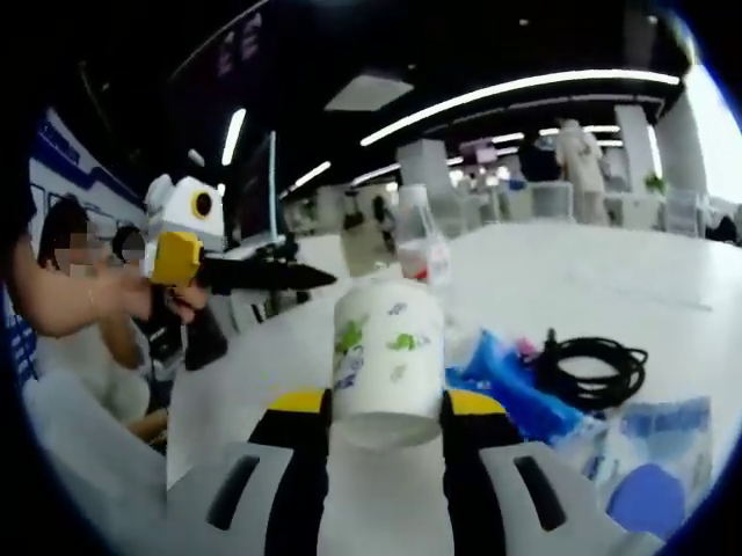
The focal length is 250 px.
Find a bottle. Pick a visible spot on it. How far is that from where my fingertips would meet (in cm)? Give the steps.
Where the fingertips would meet: pixel (403, 383), depth ~ 12.8 cm
Bottle: pixel (423, 254), depth ~ 26.0 cm
Ahead = object depth - fingertip depth = 26.0 - 12.8 = 13.2 cm
Right of the fingertips ~ 3.2 cm
Down from the fingertips ~ -8.6 cm
Distance = sqrt(ahead**2 + right**2 + down**2) = sqrt(13.2**2 + 3.2**2 + (-8.6)**2) = 16.1 cm
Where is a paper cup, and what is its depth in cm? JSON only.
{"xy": [387, 361], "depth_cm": 9.7}
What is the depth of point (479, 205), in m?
3.329
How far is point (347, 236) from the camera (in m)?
5.236
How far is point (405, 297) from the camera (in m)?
0.129
